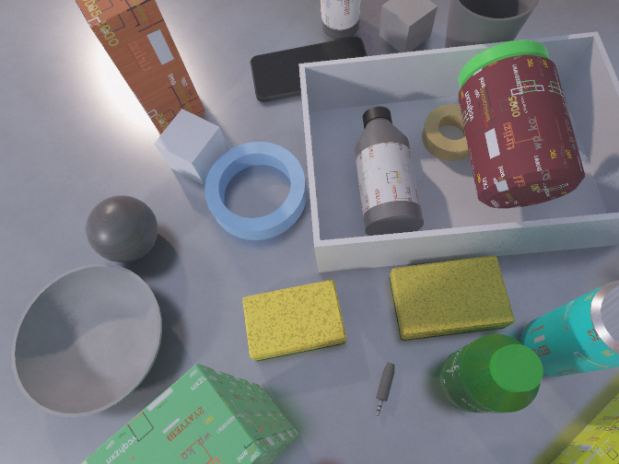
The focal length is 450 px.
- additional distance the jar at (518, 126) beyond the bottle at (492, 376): 56 millimetres.
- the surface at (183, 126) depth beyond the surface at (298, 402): 63 millimetres.
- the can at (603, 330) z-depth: 287 millimetres.
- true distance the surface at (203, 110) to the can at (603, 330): 448 millimetres.
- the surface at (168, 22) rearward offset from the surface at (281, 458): 204 millimetres.
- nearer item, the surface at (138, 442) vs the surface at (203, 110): The surface at (138, 442).
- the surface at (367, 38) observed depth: 562 millimetres.
